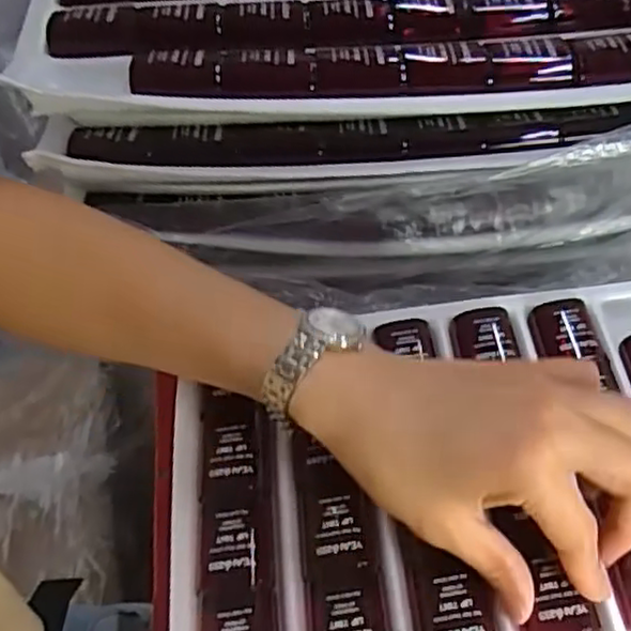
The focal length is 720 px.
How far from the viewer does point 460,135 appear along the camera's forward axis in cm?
36.0

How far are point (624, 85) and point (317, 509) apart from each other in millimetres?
241

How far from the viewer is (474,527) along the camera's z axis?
25.4 centimetres

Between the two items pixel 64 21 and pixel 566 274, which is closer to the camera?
pixel 64 21

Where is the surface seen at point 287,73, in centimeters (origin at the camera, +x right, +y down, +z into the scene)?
(-1.1, -10.7, 32.7)

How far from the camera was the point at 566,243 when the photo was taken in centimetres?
40.8

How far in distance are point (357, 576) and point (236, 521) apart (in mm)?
56

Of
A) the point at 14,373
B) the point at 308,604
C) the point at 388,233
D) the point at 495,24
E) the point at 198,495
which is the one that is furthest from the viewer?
the point at 14,373

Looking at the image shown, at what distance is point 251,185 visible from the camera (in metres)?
0.374

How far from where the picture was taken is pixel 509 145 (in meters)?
0.361

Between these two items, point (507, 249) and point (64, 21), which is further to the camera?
point (507, 249)

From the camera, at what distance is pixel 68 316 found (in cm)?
31.2

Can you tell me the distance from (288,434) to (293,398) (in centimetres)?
5.8

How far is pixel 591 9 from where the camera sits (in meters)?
0.354

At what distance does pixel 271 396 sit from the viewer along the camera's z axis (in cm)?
26.9

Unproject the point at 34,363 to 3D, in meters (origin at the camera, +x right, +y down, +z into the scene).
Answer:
(-0.316, 0.056, 0.868)

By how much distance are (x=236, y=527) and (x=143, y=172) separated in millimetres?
174

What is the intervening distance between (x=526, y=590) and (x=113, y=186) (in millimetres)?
275

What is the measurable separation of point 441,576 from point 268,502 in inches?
3.12

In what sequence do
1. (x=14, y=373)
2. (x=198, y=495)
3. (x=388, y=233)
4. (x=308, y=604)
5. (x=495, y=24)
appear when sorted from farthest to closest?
1. (x=14, y=373)
2. (x=388, y=233)
3. (x=495, y=24)
4. (x=198, y=495)
5. (x=308, y=604)

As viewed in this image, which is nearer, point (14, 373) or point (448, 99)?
point (448, 99)

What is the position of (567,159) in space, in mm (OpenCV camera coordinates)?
(126, -77, 346)

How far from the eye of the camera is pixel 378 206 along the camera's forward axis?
0.378 metres
